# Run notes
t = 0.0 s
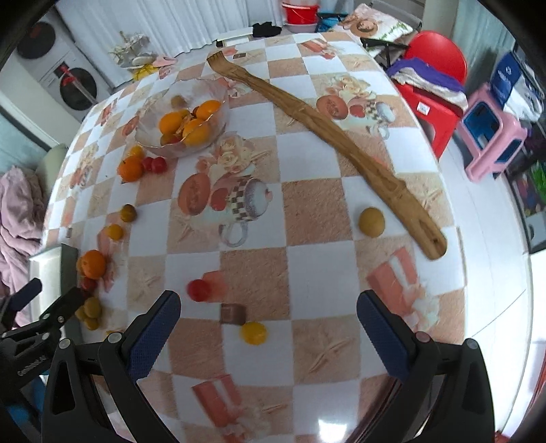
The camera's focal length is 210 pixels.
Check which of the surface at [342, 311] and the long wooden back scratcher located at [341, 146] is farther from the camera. the long wooden back scratcher located at [341, 146]
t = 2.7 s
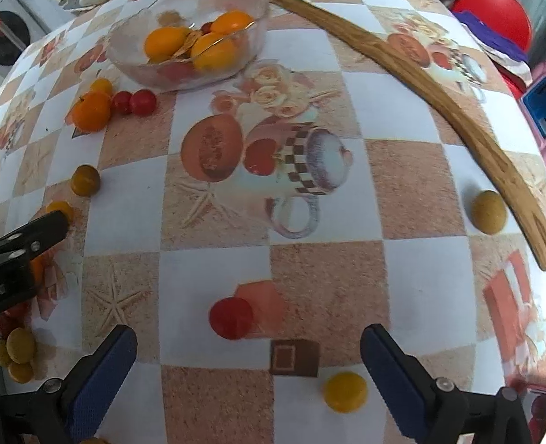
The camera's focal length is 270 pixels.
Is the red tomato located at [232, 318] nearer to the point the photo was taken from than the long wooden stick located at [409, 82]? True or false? true
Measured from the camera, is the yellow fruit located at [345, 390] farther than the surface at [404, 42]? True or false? false
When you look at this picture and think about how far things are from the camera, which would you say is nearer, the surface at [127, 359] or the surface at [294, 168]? the surface at [127, 359]
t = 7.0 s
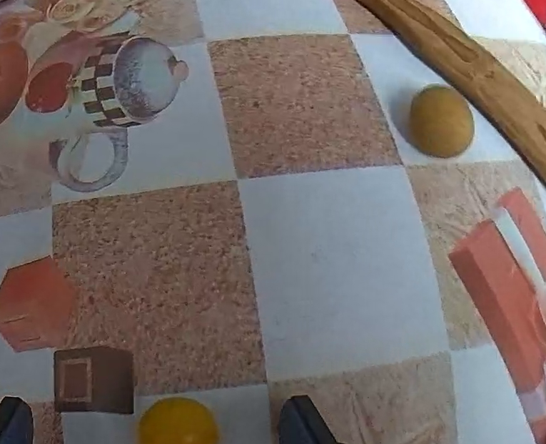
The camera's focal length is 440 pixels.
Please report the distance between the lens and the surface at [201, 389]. 121 millimetres
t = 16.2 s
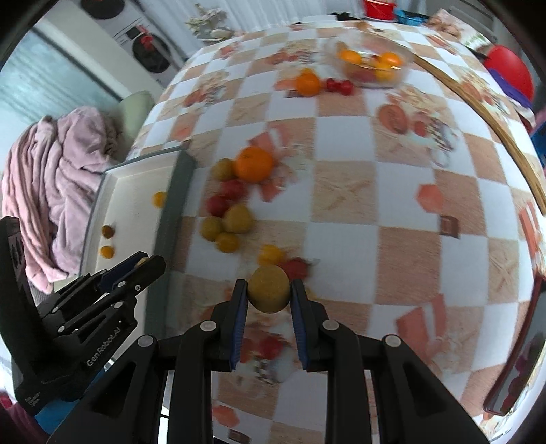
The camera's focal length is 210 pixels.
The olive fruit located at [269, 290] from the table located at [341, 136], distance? 182 millimetres
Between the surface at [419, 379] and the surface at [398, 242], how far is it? 134 millimetres
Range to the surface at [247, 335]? 179 millimetres
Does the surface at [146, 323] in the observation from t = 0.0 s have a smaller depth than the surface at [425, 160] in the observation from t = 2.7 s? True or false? true
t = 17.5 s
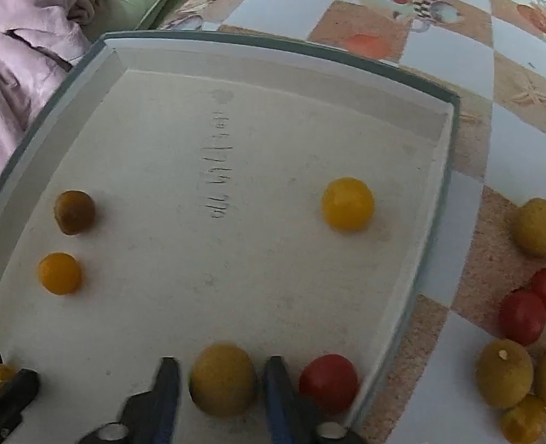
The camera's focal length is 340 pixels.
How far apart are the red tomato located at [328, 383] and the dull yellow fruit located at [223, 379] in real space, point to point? 36 millimetres
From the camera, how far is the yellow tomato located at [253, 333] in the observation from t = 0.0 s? 160 millimetres
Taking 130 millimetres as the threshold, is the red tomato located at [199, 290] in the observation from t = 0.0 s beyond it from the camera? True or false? true
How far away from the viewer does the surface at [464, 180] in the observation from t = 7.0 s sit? 159 millimetres
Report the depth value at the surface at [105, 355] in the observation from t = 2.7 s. 73 millimetres
